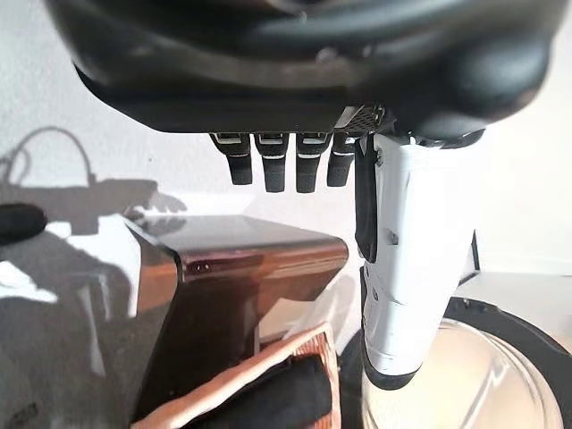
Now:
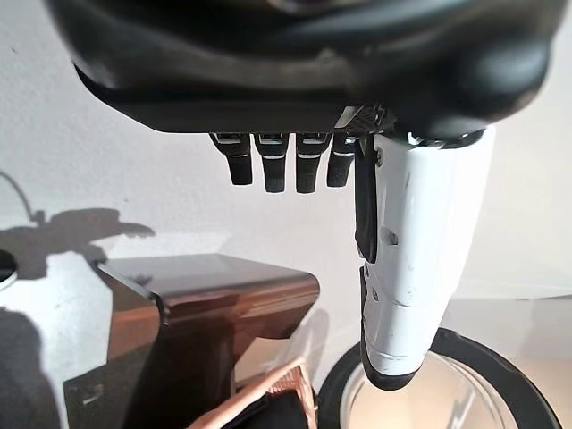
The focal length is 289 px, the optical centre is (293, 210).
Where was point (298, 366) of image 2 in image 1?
[322, 333]
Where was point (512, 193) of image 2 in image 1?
[569, 160]
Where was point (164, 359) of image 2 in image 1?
[186, 316]
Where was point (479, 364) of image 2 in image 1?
[520, 341]
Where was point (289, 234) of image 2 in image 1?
[316, 198]
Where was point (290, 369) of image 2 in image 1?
[315, 335]
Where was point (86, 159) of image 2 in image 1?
[109, 112]
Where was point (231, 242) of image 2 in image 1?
[256, 204]
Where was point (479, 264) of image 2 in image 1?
[520, 238]
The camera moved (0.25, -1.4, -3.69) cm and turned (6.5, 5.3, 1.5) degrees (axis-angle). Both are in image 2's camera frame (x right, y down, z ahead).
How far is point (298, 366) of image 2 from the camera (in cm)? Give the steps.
Same point in image 1: (322, 333)
Lens distortion: small
With the camera's turn undone = (322, 333) rotated by (-6.5, -5.3, -1.5) degrees = (300, 373)
Disparity in y = 373 - 366 = 7 px, too small to triangulate
Depth ≈ 37.1 cm
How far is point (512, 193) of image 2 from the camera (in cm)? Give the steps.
Same point in image 1: (569, 160)
Lens distortion: small
With the camera's turn undone = (569, 160) rotated by (-6.5, -5.3, -1.5) degrees = (518, 190)
Disparity in x = 518 - 512 = 6 px, too small to triangulate
Depth ≈ 131.0 cm
